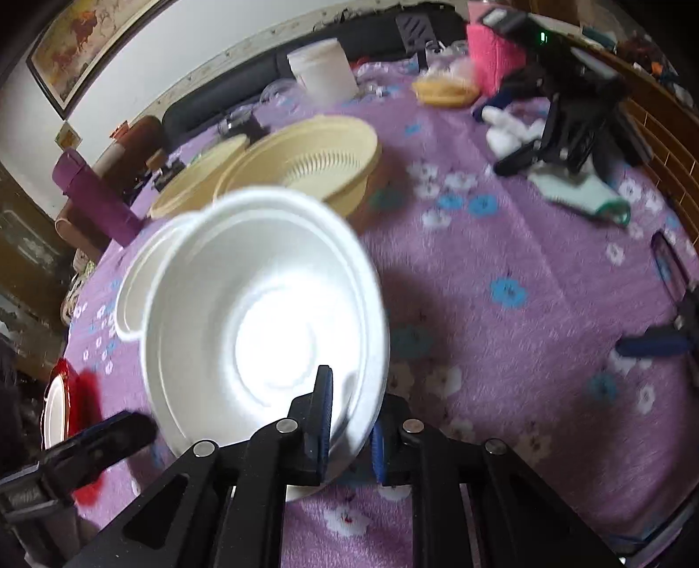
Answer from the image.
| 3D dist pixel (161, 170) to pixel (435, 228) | 39.0 cm. |
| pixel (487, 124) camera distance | 22.8 cm. |
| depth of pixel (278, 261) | 15.2 cm. |
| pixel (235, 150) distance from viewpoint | 23.4 cm. |
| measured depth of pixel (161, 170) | 31.0 cm. |
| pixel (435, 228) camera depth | 18.0 cm. |
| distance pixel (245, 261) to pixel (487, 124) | 27.7 cm. |
